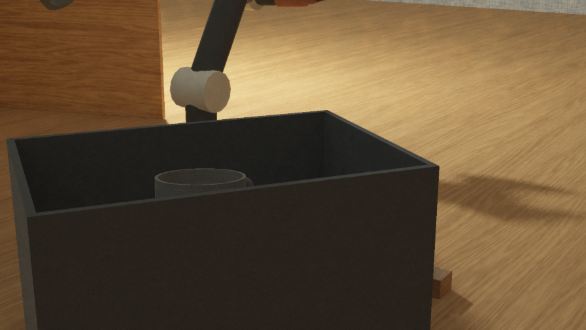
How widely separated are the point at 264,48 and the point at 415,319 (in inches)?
87.47

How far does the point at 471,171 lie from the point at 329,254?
0.81 metres

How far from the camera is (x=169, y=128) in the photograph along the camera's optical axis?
3.046ft

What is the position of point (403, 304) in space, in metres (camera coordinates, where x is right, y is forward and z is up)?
(0.111, 0.806, -0.139)

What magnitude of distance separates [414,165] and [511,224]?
0.50 m

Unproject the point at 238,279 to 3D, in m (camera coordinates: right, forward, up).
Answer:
(-0.049, 0.727, -0.103)

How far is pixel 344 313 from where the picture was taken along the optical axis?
0.78 metres

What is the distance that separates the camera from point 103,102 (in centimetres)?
191.9

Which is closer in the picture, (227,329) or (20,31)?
(227,329)

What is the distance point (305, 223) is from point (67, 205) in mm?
315

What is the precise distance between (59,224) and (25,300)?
0.808 feet

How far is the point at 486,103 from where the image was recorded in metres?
2.07

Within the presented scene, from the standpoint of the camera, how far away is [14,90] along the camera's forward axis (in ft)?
6.49

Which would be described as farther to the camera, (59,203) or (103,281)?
(59,203)

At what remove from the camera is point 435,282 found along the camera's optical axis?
3.255ft

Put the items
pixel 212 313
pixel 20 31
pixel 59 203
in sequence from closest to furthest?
pixel 212 313 < pixel 59 203 < pixel 20 31

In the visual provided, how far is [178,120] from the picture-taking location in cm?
188.8

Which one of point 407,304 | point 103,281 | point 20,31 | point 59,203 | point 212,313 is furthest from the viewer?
point 20,31

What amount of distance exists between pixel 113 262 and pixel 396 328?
0.30 metres

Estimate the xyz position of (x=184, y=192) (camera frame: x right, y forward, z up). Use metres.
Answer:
(-0.103, 0.766, -0.026)

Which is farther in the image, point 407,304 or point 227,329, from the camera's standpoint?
point 407,304

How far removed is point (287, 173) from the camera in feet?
3.29

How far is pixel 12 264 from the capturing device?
1094 millimetres
